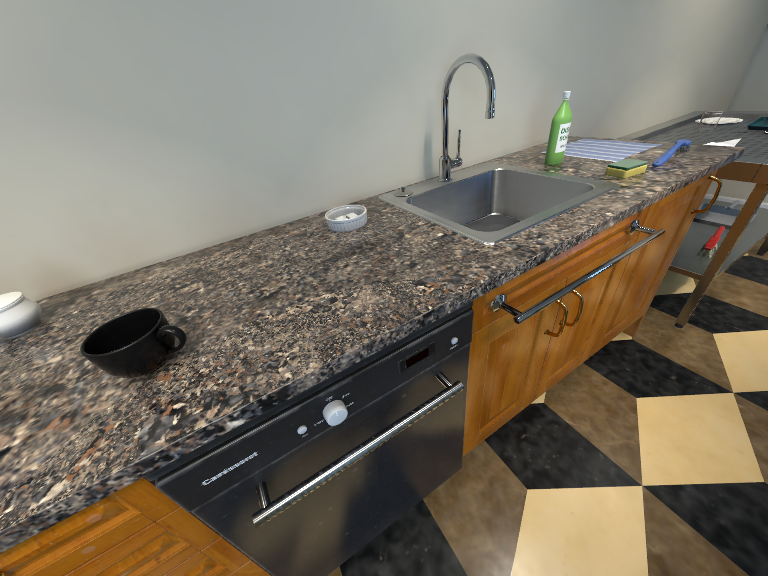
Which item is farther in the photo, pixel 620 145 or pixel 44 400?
pixel 620 145

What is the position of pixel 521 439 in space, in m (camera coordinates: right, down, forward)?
(0.552, 0.608, 1.190)

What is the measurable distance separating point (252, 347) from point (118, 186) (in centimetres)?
56.9

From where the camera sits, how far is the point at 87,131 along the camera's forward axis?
0.63 metres

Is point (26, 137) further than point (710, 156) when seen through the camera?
No

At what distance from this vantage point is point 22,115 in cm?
57.8

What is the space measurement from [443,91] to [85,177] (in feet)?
3.17

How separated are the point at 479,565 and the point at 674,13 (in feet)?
8.35

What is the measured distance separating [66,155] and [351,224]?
624 mm

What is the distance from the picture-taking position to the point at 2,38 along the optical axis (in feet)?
1.74

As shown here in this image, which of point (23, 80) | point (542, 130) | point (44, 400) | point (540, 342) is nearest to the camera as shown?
point (44, 400)

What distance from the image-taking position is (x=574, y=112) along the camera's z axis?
140.6cm

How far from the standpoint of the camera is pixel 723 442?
109.5 cm

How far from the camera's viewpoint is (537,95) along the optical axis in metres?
1.24

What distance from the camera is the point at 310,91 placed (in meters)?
0.81

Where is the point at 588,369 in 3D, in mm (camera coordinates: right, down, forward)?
(976, 389, 1414)

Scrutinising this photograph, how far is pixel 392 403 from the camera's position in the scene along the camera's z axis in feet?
2.05

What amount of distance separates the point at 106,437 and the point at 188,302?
0.29 meters

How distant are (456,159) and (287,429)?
997 mm

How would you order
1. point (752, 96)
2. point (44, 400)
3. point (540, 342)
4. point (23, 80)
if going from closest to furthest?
1. point (44, 400)
2. point (23, 80)
3. point (540, 342)
4. point (752, 96)

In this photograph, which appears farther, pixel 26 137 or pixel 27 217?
pixel 27 217

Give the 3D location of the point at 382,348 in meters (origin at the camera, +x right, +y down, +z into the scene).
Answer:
(-0.002, 0.099, 0.485)

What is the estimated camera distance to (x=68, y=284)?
0.73m
